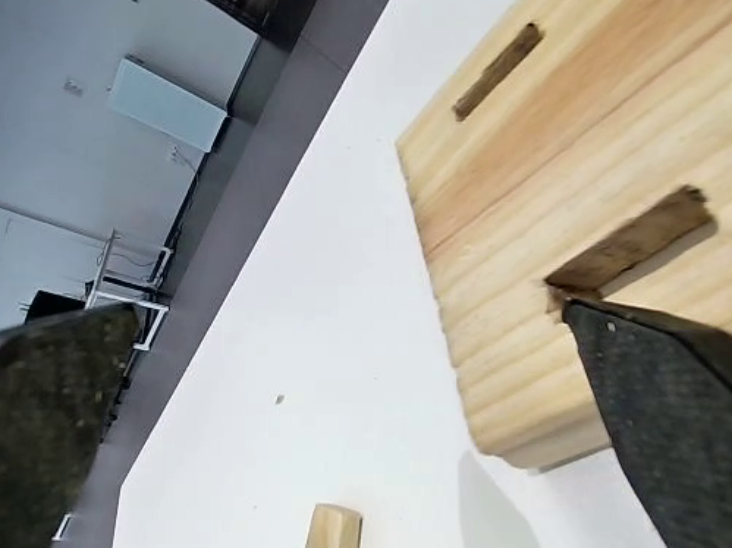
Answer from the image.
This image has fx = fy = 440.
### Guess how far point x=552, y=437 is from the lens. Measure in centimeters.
approximately 11.0 cm

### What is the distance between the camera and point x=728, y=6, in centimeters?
approximately 10.8 cm

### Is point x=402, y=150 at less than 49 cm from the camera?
yes

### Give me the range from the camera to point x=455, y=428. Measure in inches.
approximately 6.1 in

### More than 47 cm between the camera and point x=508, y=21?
no

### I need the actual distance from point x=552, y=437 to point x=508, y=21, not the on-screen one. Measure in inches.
approximately 6.6 in

